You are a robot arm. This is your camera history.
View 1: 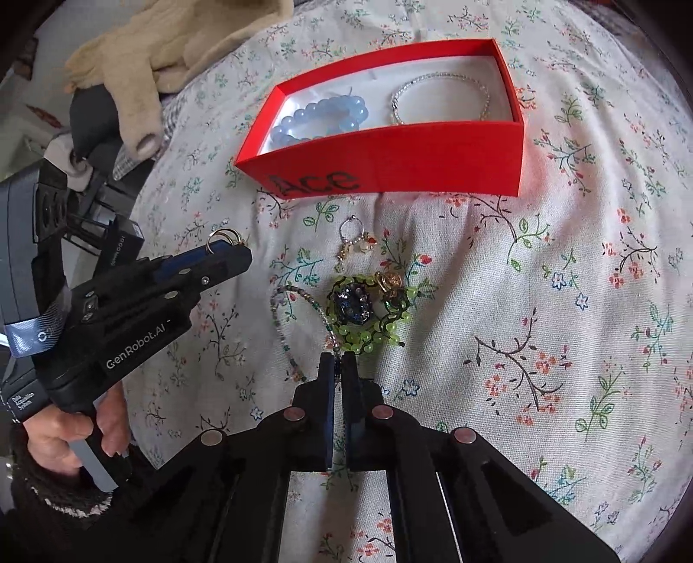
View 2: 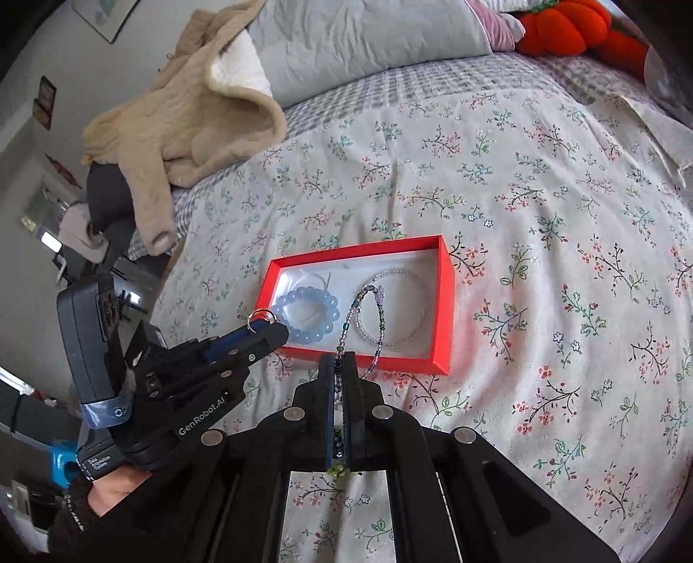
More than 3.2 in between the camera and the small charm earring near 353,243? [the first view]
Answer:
yes
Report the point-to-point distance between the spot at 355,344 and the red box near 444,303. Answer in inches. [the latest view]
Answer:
Estimated: 3.0 in.
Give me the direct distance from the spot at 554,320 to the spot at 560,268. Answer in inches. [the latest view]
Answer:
That's roughly 1.9 in.
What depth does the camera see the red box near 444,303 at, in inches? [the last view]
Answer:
Around 6.8 in.
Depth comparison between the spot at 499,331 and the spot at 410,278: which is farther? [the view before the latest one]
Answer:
The more distant is the spot at 410,278.
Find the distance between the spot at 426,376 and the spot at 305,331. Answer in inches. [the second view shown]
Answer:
About 4.4 in.
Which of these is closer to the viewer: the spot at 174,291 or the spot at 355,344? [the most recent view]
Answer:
The spot at 355,344 is the nearer one.
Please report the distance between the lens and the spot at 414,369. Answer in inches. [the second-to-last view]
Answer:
It's 4.9 in away.
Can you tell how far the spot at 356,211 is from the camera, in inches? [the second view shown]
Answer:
Roughly 12.9 in.
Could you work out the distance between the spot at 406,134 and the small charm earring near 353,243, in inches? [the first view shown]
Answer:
~3.1 in
